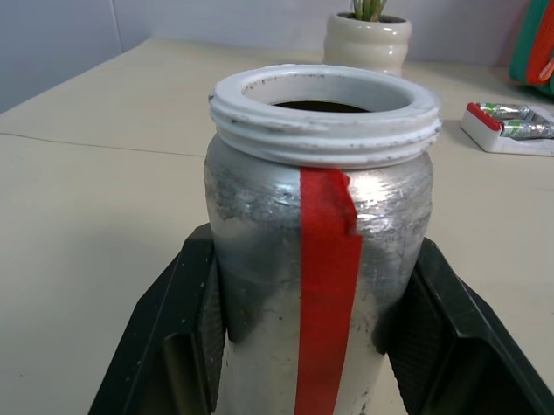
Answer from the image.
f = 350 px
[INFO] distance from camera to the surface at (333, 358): 68 millimeters
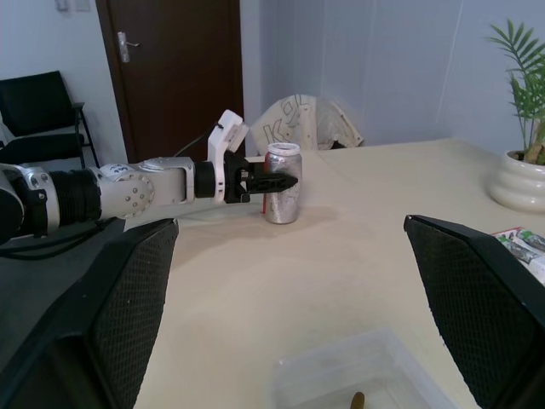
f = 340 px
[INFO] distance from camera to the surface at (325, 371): 277 millimeters
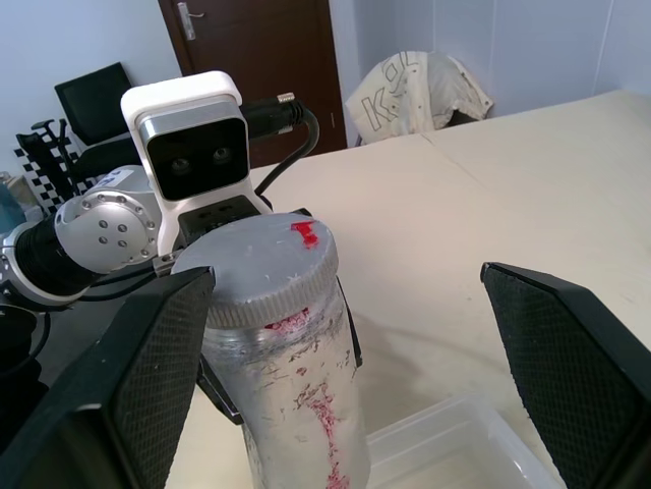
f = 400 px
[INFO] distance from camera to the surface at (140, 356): 62 millimeters
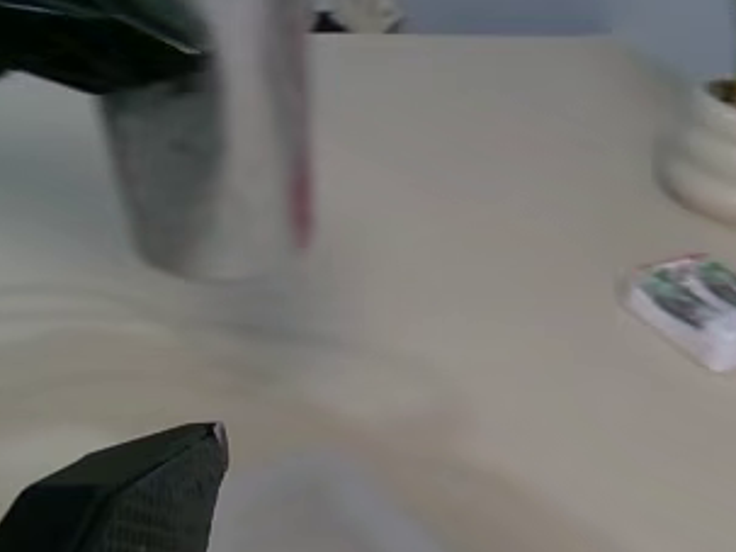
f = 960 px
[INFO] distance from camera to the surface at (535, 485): 391 millimeters
